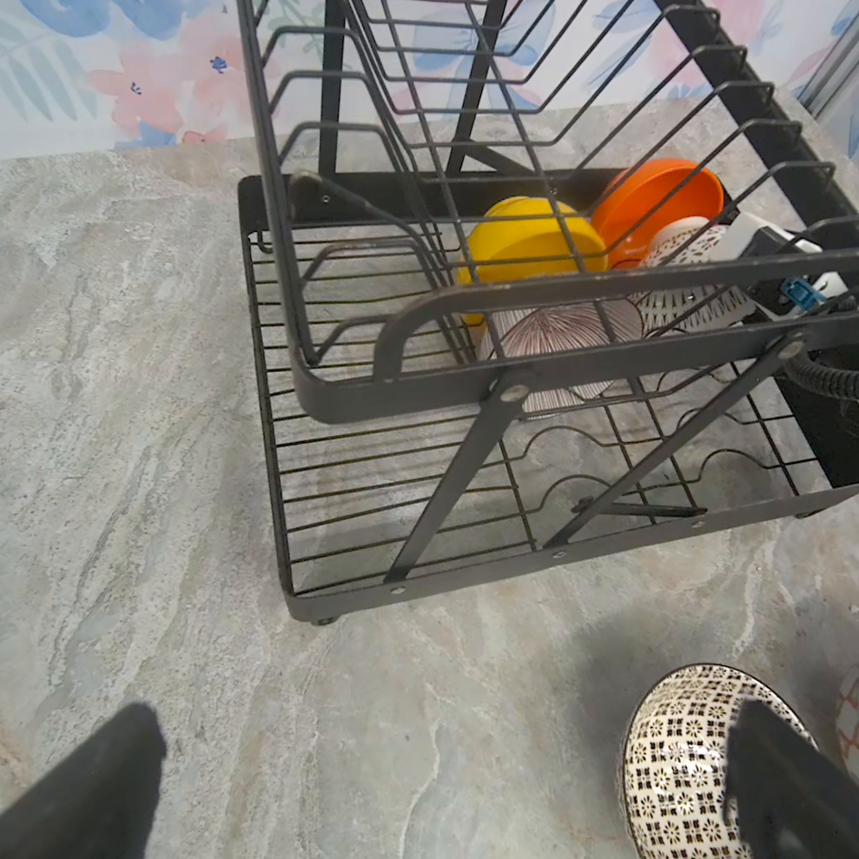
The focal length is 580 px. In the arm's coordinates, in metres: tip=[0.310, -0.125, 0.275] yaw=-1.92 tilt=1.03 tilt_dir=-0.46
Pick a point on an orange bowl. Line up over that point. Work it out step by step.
Orange bowl: pixel (642, 191)
Spot straight below the gripper: (351, 772)
Error right in the image ~ 0.190 m
Error up in the image ~ 0.354 m
Image right, in the arm's axes = (cos(yaw), sin(yaw)) = (cos(-1.92), sin(-1.92)) = (-0.342, -0.940)
Image up, in the arm's axes = (-sin(yaw), cos(yaw)) = (0.940, -0.342)
Move = error right * image right + error up * image up = 0.190 * (-0.342, -0.940) + 0.354 * (0.940, -0.342) = (0.268, -0.300) m
New position = tip + move = (0.310, -0.125) + (0.268, -0.300) = (0.578, -0.425) m
Length of the move = sqrt(0.268**2 + (-0.300)**2) = 0.402 m
Lined up before the move (within 0.02 m)? 0.402 >= 0.02, so no
